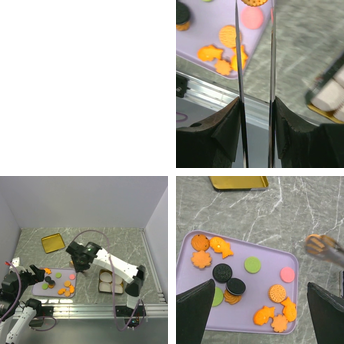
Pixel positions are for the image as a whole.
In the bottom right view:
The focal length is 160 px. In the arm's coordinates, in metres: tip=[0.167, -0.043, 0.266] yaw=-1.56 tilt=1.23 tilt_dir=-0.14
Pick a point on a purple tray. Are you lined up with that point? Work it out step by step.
Purple tray: pixel (259, 254)
Going straight down, the gripper lands at: (220, 303)
Gap right in the picture ≈ 0.089 m
Gap up in the picture ≈ 0.137 m
Picture right, in the arm's axes = (cos(yaw), sin(yaw)) = (cos(-1.56), sin(-1.56)) = (0.011, -1.000)
Picture up, in the arm's axes = (-sin(yaw), cos(yaw)) = (1.000, 0.011)
Move = gap right * picture right + gap up * picture up = 0.089 * (0.011, -1.000) + 0.137 * (1.000, 0.011) = (0.138, -0.087) m
New position = tip + move = (0.167, -0.043) + (0.138, -0.087) = (0.305, -0.130) m
Distance to move = sqrt(0.138^2 + (-0.087)^2) = 0.163 m
Lined up (within 0.02 m)? 0.163 >= 0.02, so no
